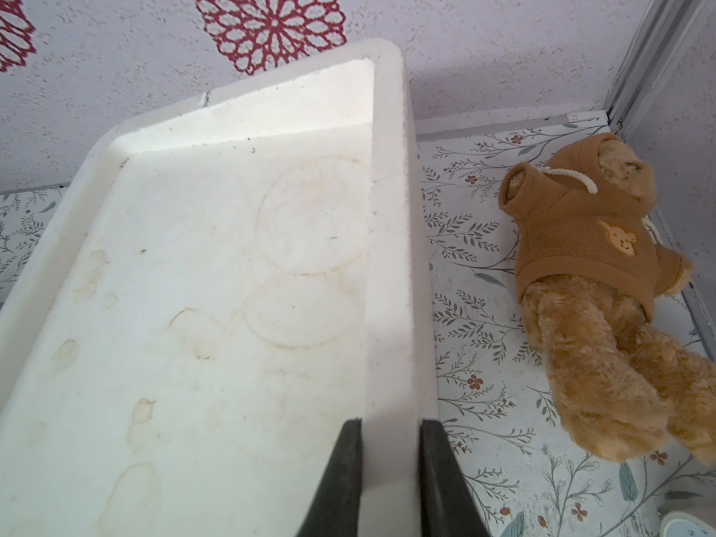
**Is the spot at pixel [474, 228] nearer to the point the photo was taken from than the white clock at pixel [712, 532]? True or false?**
False

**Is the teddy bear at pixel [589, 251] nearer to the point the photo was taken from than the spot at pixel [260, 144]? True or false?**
False

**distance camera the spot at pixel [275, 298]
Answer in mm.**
I'd say 146 millimetres.

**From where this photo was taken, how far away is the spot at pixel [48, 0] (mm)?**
The camera is 393 millimetres from the spot at pixel [48, 0].

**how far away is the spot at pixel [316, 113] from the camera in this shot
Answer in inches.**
Looks like 6.8 inches.

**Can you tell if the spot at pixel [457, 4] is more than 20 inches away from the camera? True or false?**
False

